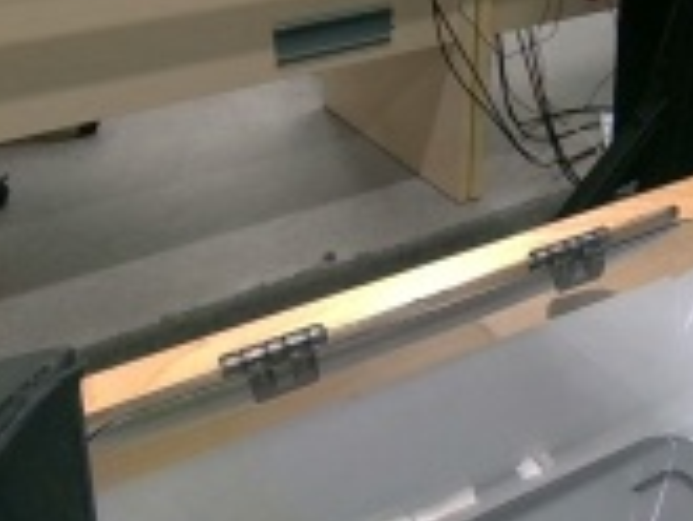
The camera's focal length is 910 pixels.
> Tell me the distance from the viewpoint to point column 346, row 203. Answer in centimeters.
approx. 183.8 cm
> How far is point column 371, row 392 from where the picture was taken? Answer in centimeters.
approx. 27.2 cm
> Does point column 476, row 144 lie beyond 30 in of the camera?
yes
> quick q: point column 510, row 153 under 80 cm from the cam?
no
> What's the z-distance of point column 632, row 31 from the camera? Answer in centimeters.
approx. 145.6 cm
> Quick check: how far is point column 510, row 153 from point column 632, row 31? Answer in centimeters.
approx. 53.3 cm
